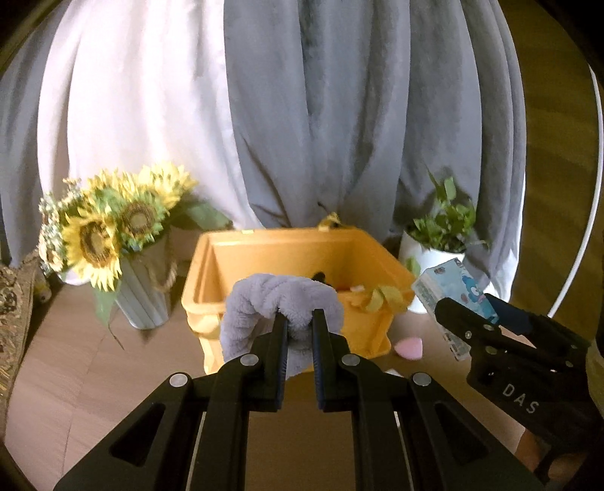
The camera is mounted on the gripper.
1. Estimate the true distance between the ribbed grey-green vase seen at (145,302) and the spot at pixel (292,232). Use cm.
About 27.5cm apart.
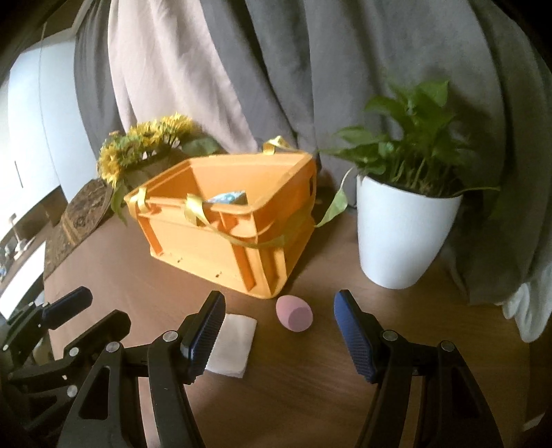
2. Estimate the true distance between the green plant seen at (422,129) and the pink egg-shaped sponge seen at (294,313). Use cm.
About 22.6cm apart.
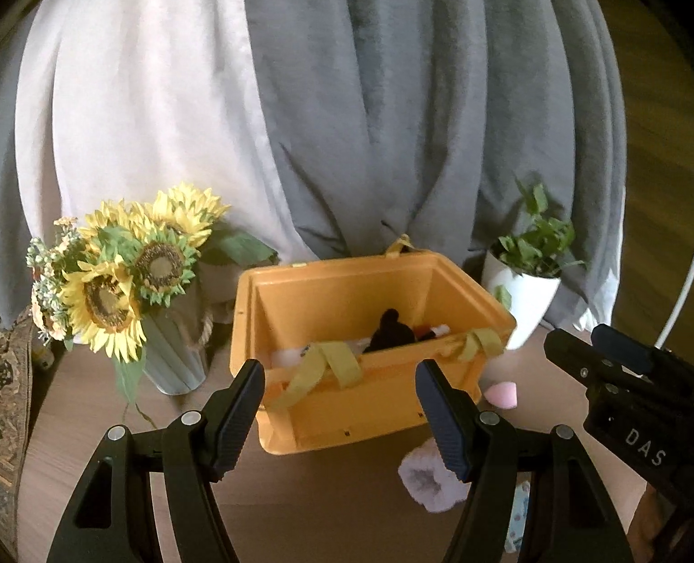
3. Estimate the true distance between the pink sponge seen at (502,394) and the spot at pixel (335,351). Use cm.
About 26.2cm apart.
